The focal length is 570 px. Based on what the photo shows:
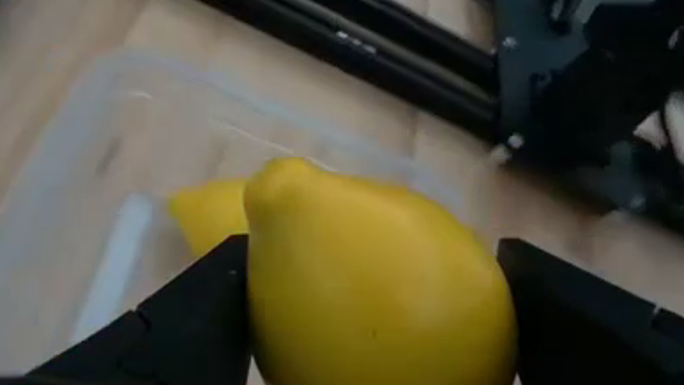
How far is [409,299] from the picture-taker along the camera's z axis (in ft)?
0.27

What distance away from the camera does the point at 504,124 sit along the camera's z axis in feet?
1.26

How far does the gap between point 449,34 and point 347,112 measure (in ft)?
0.40

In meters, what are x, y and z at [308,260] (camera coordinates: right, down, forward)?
(-0.005, 0.010, 0.085)

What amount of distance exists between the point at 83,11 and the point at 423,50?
0.748 ft

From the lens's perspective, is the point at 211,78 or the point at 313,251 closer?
the point at 313,251

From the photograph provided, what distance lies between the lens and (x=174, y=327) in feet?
0.23

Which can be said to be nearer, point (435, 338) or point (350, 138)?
point (435, 338)

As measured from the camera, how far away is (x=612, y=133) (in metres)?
0.38

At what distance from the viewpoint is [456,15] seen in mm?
474

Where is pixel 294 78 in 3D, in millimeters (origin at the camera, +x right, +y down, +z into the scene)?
(-29, -70, 345)

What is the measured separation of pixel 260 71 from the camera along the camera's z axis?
0.34 metres

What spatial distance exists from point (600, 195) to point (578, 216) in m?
0.02

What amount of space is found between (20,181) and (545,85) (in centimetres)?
33.6

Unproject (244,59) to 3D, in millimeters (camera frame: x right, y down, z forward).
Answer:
(-58, -79, 334)

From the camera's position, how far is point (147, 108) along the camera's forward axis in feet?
0.93

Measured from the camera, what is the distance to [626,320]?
73 mm

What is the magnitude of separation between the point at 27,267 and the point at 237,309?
17.1 cm

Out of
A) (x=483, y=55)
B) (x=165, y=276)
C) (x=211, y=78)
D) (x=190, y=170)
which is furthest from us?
(x=483, y=55)

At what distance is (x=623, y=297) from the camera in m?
0.08

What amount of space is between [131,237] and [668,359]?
0.22m

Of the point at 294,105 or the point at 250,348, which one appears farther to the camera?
the point at 294,105

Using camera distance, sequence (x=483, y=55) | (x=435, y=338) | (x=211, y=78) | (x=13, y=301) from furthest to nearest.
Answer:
(x=483, y=55)
(x=211, y=78)
(x=13, y=301)
(x=435, y=338)
